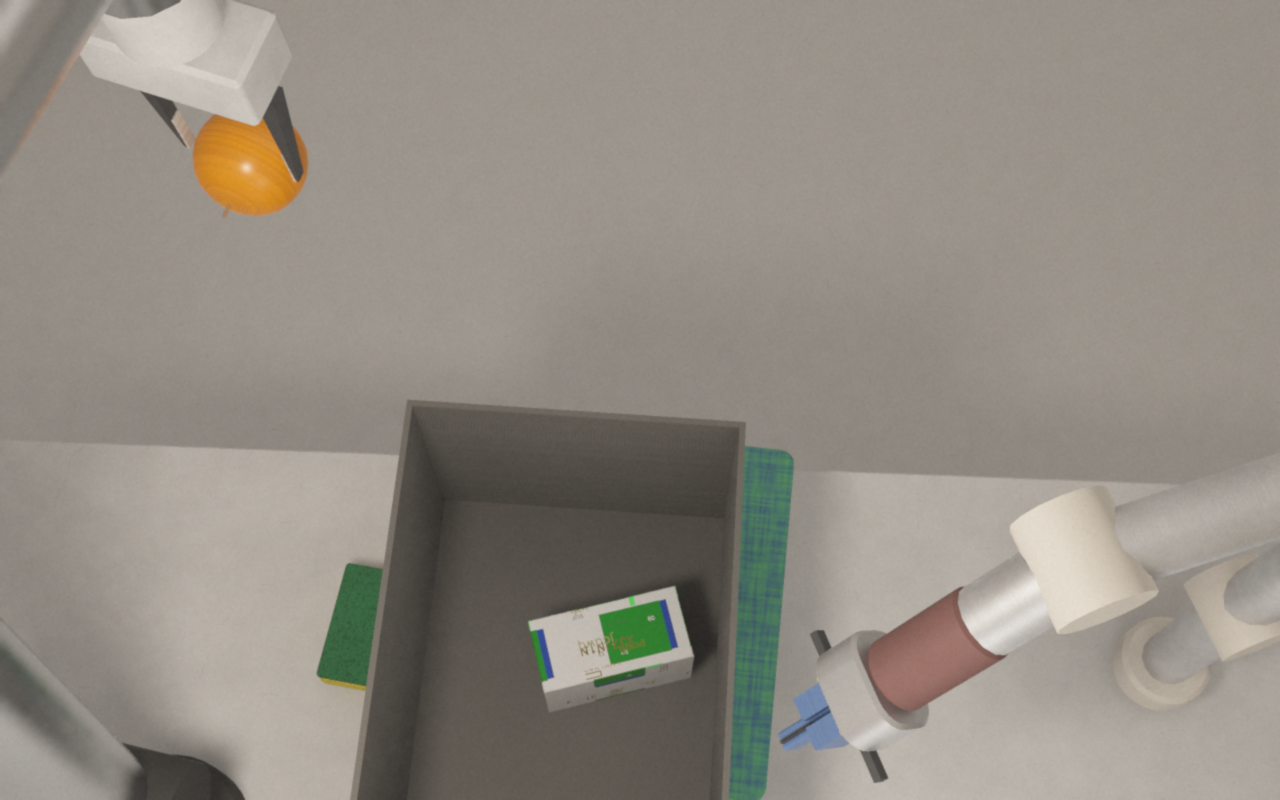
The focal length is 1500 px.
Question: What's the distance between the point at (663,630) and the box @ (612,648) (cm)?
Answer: 4 cm

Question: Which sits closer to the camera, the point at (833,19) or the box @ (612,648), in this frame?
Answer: the box @ (612,648)

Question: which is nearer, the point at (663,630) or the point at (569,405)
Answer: the point at (663,630)

